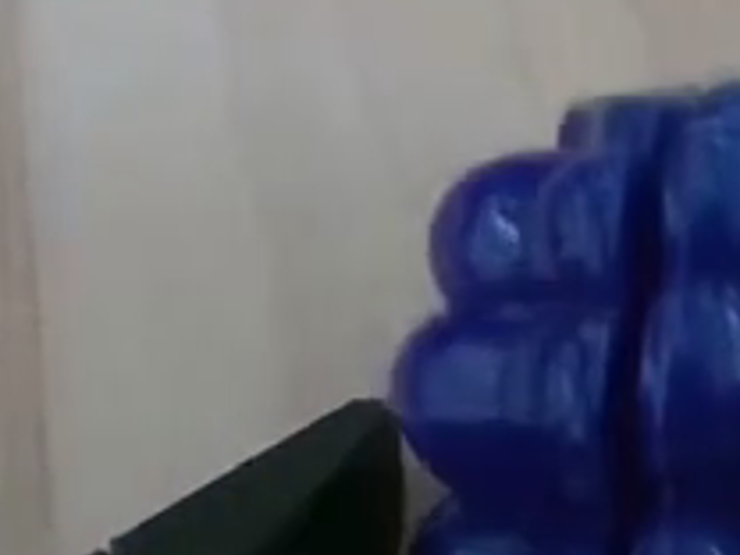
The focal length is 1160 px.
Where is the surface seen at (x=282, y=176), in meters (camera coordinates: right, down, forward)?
(-0.009, -0.011, 0.128)

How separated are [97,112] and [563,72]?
0.168 ft

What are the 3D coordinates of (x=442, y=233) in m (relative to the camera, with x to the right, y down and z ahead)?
(0.006, -0.004, 0.092)

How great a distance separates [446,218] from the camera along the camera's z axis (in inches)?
3.62

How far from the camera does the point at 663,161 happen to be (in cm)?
8.2

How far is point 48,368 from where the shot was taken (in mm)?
121

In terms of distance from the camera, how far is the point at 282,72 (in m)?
0.133

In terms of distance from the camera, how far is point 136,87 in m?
0.133

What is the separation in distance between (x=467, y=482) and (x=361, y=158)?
5.2cm

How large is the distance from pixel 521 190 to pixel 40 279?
0.058 metres

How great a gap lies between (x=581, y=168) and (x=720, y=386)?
0.064 feet

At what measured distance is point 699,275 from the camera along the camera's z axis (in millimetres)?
79

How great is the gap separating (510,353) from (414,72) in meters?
0.057

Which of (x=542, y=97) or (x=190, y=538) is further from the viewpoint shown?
(x=542, y=97)

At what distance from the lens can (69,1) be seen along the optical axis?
138 mm

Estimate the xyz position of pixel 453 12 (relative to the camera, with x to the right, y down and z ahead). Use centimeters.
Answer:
(1.0, -3.1, 13.5)

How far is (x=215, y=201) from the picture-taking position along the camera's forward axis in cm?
12.7

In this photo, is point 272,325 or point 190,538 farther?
point 272,325

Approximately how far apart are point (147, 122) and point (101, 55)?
0.010 m

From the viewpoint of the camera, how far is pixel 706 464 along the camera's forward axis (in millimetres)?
76
